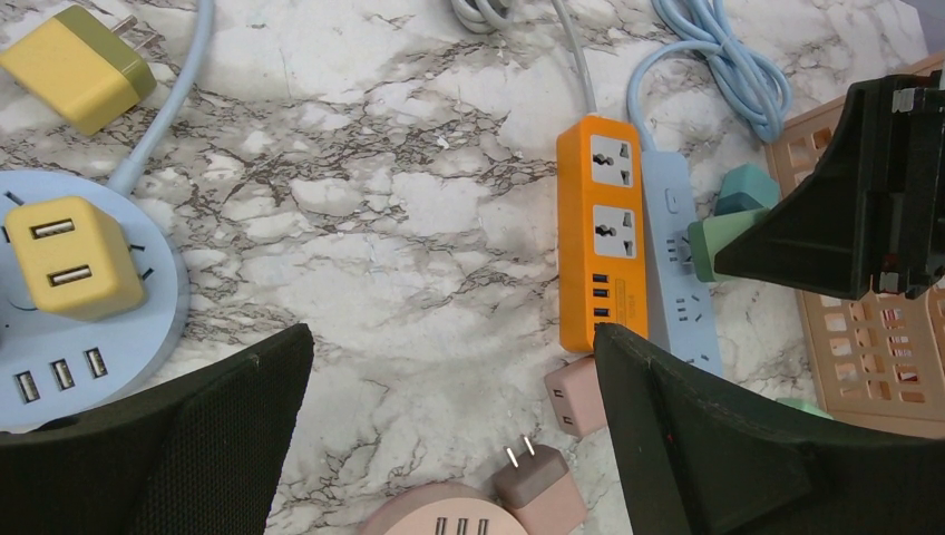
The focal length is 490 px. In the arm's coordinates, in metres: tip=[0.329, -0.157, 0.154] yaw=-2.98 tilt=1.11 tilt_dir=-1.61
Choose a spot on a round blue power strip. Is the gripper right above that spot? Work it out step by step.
Round blue power strip: pixel (78, 347)
Spot straight below the gripper: (370, 350)
Offset right in the picture ≈ -0.129 m
Offset up in the picture ≈ -0.001 m
Picture right, in the arm's axes = (cos(yaw), sin(yaw)) = (cos(-2.98), sin(-2.98)) = (-0.987, -0.161)
Picture up, in the arm's axes = (-sin(yaw), cos(yaw)) = (0.161, -0.987)
Move = offset right × picture right + offset up × picture up = -0.129 × (-0.987, -0.161) + (-0.001) × (0.161, -0.987) = (0.127, 0.022) m
Target = tip + move = (0.329, -0.157) + (0.127, 0.022) = (0.456, -0.135) m
Distance to move = √(0.127² + 0.022²) = 0.129 m
Lined up (within 0.02 m)? 0.129 ≥ 0.02, so no
